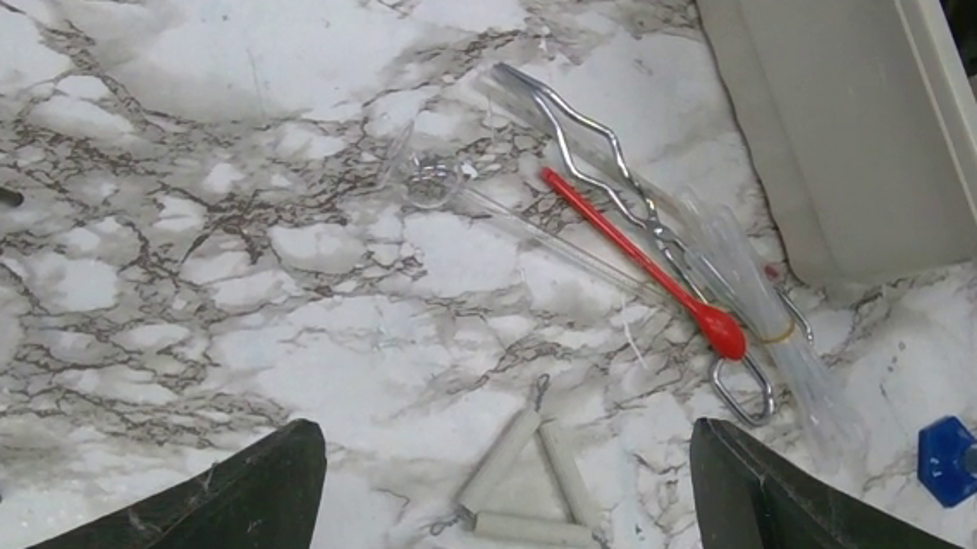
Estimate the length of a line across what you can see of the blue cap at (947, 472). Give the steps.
Physical size ≈ 5.6 cm
Endpoints: (945, 417), (949, 506)
Apparent size = √((949 - 945)² + (506 - 417)²) = 89 px
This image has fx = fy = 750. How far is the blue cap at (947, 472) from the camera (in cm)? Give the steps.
Distance = focal length · physical size / apparent size = 750 · 5.6 / 89 = 47.2 cm
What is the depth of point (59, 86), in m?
0.29
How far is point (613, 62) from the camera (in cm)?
40.9
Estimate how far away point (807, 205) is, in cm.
40.4
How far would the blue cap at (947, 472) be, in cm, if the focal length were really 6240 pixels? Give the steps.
Distance = focal length · physical size / apparent size = 6240 · 5.6 / 89 = 392.6 cm
